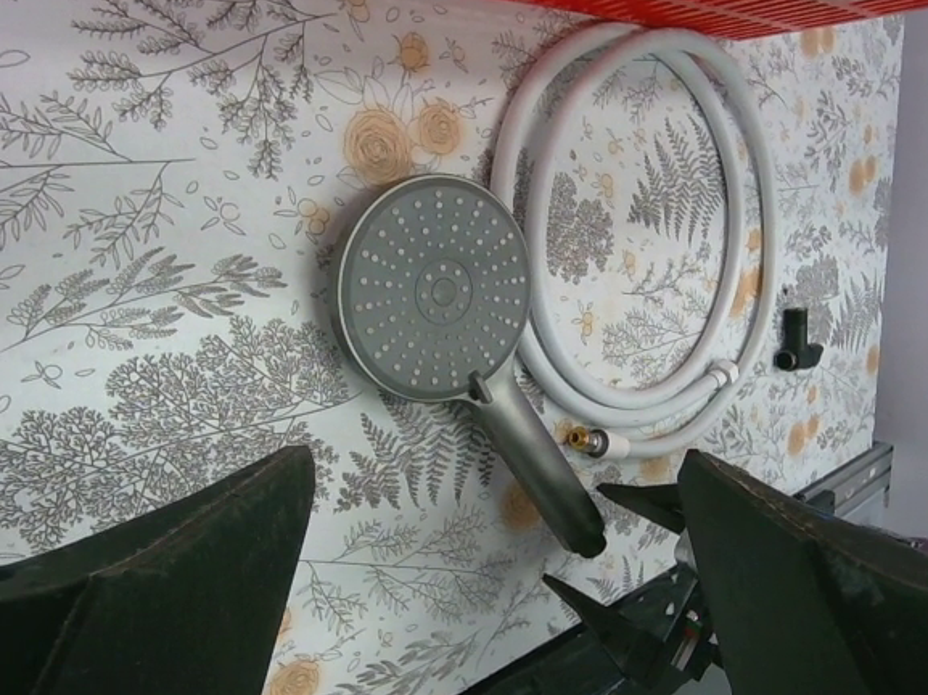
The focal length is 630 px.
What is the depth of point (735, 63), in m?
0.482
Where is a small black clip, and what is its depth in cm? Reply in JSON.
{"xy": [798, 338], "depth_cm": 62.3}
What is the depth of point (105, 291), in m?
0.253
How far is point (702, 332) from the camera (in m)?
0.539
